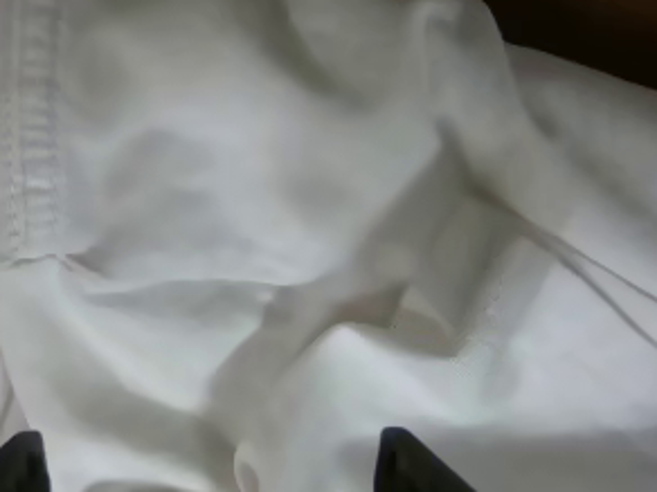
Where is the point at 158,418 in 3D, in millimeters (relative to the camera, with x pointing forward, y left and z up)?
(156, 37, -37)

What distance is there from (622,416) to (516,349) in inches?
1.42

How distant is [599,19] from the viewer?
0.582 feet

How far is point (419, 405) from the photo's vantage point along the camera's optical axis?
16.3cm

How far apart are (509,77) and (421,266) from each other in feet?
0.14

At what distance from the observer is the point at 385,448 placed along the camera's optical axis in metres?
0.09

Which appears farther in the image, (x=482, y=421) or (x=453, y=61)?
(x=482, y=421)

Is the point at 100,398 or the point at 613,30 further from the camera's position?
the point at 613,30

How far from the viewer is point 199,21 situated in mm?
125

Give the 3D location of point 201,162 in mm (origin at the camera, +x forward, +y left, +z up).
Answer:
(135, 24, 16)

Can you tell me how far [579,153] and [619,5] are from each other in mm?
47

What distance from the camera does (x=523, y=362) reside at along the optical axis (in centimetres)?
16.5

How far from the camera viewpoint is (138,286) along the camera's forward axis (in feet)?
0.46

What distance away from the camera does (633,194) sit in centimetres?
15.9

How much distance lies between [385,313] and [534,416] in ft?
0.14

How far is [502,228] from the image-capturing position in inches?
6.25

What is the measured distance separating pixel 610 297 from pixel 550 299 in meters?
0.01

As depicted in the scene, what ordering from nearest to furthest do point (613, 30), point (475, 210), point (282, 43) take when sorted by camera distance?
1. point (282, 43)
2. point (475, 210)
3. point (613, 30)

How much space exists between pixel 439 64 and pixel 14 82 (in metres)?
0.08

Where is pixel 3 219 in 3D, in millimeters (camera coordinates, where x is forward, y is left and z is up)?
(126, 59, 5)

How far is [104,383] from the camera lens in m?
0.15

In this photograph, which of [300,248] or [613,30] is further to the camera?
[613,30]

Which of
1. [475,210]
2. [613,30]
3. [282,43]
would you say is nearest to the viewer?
[282,43]
